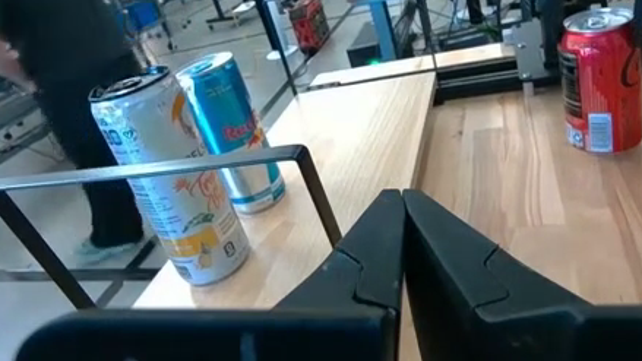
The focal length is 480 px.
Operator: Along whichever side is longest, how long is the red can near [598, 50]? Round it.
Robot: 13 cm
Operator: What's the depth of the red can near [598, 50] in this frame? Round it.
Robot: 38 cm
